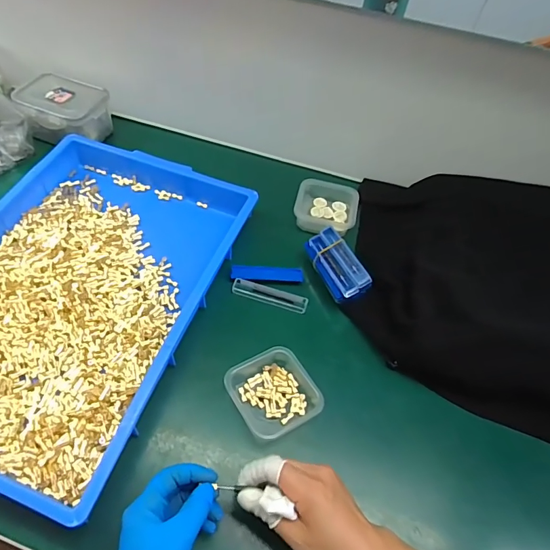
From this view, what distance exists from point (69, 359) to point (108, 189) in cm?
26.7

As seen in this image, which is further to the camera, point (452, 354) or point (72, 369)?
point (452, 354)

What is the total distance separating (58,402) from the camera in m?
0.39

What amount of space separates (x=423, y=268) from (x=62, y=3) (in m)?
0.71

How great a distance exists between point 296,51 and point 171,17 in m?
0.24

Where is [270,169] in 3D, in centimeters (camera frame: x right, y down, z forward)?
(-0.9, -16.6, 68.3)

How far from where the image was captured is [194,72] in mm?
838

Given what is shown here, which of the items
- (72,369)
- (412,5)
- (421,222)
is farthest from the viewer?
(412,5)

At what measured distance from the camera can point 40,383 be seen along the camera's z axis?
40.4cm

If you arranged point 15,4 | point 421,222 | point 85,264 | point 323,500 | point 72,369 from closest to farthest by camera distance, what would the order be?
point 323,500, point 72,369, point 85,264, point 421,222, point 15,4

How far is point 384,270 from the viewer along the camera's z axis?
1.771 feet

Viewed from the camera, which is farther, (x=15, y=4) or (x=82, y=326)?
(x=15, y=4)

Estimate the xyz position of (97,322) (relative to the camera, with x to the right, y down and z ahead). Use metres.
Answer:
(-0.199, 0.053, 0.450)

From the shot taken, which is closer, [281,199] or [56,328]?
[56,328]

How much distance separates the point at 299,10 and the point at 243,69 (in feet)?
0.46

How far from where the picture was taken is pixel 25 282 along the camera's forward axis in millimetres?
466

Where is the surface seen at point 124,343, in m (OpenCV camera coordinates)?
(-0.165, 0.075, 0.441)

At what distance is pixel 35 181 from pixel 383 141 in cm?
82.2

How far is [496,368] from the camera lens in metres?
0.52

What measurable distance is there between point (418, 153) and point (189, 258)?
28.38 inches

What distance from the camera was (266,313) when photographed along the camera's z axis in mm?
511

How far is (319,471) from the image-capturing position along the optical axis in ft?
1.13

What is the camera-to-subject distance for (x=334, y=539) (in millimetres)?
320
